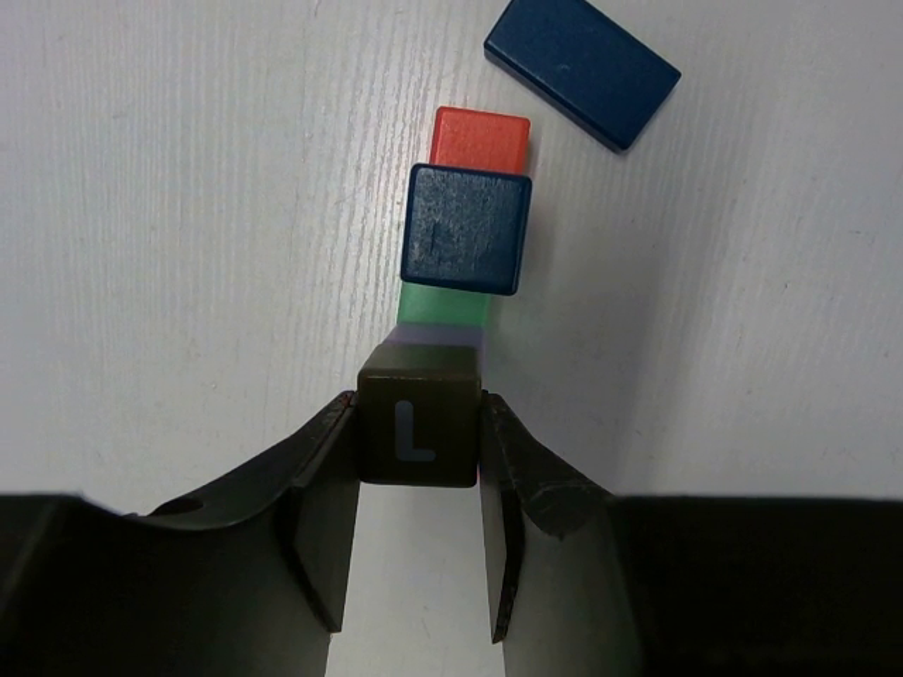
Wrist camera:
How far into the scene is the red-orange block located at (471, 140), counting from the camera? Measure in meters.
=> 0.174 m
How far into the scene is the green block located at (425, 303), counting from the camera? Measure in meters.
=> 0.181 m
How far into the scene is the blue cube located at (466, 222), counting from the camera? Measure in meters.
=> 0.136 m
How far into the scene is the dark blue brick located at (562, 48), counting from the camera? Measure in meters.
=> 0.180 m
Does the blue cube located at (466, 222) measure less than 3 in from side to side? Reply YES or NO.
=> YES
